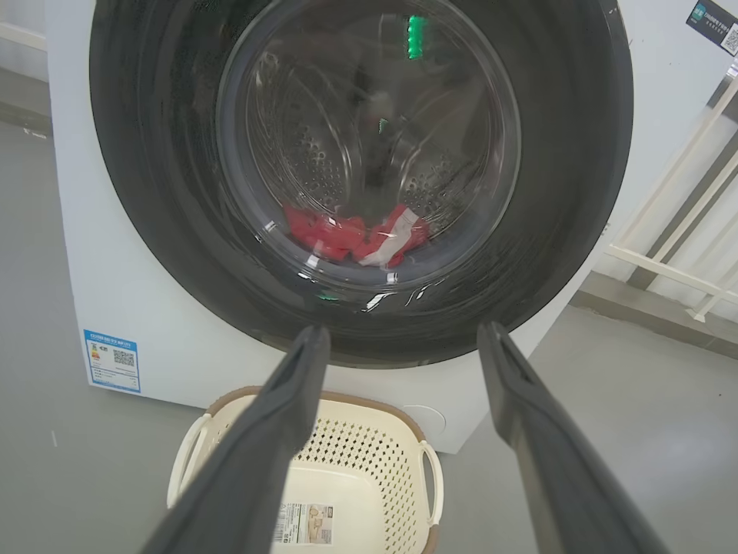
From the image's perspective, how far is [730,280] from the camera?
1.418m

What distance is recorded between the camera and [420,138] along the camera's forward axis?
42.9cm

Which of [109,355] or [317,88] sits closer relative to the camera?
[317,88]

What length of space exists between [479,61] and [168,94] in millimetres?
275

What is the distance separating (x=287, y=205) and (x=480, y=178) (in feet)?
0.788

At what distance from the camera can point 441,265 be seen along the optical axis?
0.452 m

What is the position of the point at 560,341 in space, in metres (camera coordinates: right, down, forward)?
(0.616, 0.207, 1.129)

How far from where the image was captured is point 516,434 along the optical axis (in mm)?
70

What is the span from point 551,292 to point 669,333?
149.9 cm

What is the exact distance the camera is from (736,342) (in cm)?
141.5

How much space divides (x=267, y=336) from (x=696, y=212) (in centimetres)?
169.2

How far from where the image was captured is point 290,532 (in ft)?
1.610

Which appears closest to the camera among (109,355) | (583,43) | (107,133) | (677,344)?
(583,43)

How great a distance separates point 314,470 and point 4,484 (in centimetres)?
37.9

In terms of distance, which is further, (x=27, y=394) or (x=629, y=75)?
(x=27, y=394)

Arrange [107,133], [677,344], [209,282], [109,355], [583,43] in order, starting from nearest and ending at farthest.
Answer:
1. [583,43]
2. [107,133]
3. [209,282]
4. [109,355]
5. [677,344]

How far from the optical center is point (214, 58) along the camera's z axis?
347mm

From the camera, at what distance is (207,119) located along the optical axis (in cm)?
37.7

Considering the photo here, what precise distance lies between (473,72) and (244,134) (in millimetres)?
244

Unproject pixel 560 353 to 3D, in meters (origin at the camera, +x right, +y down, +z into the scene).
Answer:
(0.579, 0.233, 1.065)

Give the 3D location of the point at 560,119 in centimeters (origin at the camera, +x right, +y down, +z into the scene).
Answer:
(17.0, -14.1, 32.0)

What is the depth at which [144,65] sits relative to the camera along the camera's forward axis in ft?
1.091

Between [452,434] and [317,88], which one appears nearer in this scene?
[317,88]
